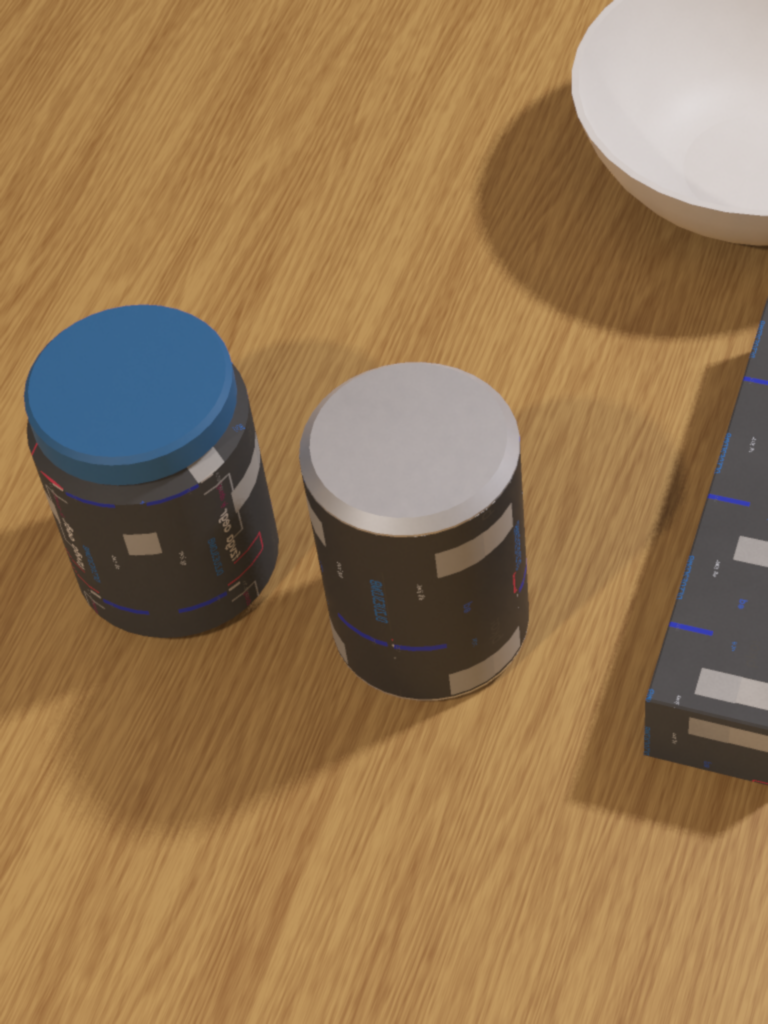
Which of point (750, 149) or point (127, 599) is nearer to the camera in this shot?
point (127, 599)

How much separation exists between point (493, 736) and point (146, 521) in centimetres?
14.7

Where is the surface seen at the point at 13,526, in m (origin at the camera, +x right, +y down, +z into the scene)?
(-0.147, 0.006, 0.807)

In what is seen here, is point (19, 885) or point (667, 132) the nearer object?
point (19, 885)

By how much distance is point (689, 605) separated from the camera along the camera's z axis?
711 mm

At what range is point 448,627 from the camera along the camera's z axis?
0.70 meters

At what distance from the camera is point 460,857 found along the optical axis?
0.70 metres

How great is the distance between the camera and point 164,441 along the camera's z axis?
2.246 feet

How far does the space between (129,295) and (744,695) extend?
0.34 meters

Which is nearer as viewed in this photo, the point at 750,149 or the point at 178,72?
the point at 750,149

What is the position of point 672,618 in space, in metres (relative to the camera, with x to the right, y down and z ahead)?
(0.101, 0.037, 0.708)

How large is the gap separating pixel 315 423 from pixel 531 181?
0.26m

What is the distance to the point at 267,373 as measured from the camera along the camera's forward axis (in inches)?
33.24

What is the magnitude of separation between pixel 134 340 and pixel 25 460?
134mm

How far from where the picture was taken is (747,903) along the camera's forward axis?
26.89 inches

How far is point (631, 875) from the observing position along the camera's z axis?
2.273 ft

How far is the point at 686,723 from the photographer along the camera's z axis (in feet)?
2.27
